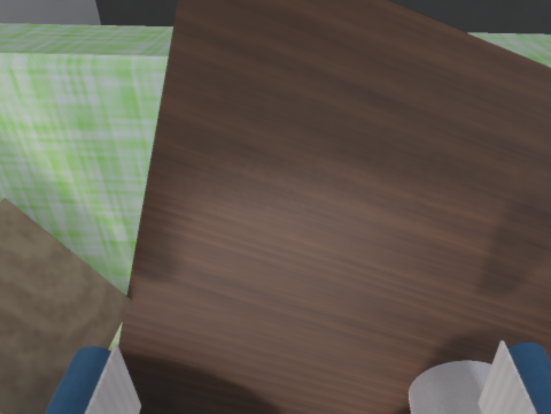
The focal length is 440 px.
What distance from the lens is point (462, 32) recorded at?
77mm

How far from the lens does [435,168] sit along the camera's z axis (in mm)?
92

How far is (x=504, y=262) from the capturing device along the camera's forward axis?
0.104 metres

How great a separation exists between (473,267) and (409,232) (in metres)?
0.020

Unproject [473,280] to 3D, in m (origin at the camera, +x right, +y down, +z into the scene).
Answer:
(0.050, 0.018, 0.108)

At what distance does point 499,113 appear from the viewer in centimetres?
8.4

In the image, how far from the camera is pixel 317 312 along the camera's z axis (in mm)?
120

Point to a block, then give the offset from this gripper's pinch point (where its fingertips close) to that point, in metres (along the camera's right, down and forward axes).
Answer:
(15, 314), offset (-0.062, -0.014, 0.002)

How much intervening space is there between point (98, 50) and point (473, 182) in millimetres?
83

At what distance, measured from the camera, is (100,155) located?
0.100m

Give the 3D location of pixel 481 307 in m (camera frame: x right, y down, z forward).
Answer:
(0.055, 0.027, 0.113)

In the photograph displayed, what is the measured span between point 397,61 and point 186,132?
0.147 ft

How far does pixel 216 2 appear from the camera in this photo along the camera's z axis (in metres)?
0.079

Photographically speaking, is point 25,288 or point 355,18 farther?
point 25,288

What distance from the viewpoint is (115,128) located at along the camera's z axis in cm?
9.6

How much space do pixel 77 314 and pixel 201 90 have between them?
0.203 feet
